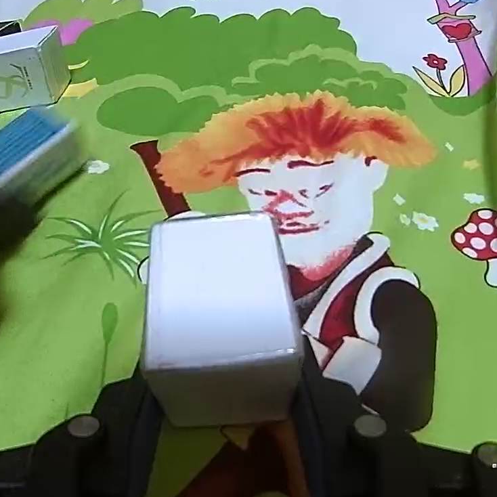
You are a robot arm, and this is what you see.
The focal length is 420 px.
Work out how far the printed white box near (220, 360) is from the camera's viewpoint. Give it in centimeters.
8.3cm
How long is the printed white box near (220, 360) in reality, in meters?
0.055m
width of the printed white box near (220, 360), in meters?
0.033m
